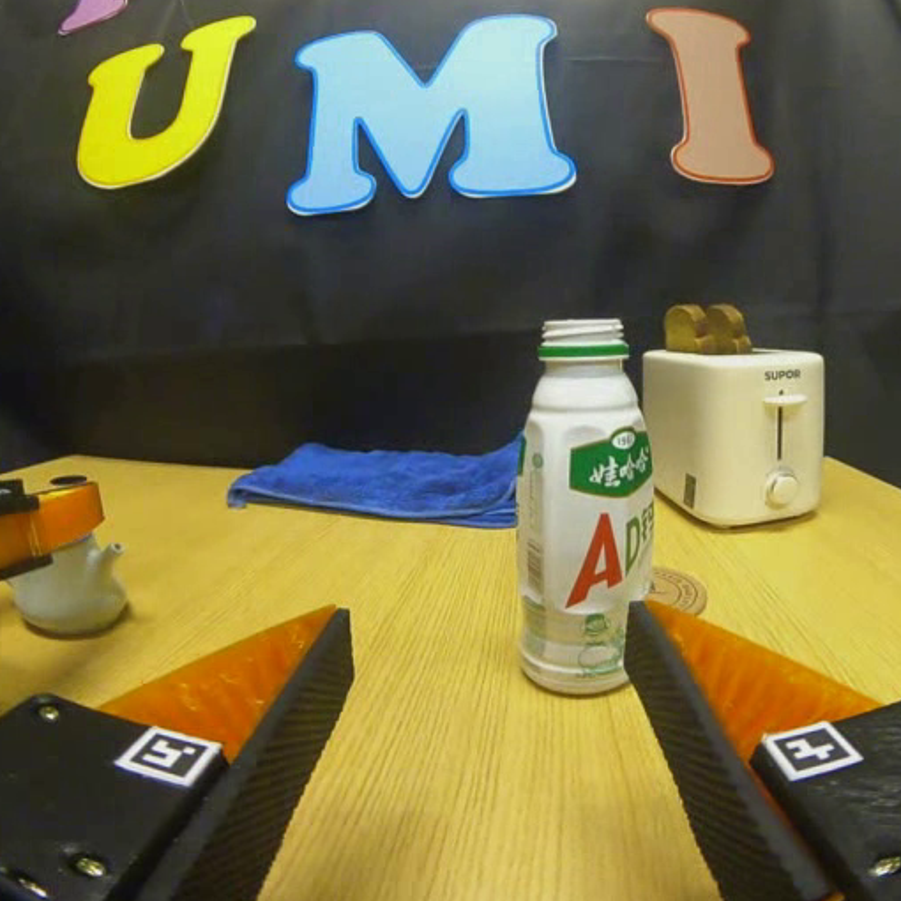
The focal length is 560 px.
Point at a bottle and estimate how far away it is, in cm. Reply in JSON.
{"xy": [589, 458], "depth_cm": 22.7}
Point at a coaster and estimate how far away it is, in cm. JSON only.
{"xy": [673, 590], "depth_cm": 33.3}
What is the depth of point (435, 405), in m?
0.66
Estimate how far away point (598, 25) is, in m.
0.60
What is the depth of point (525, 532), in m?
0.25
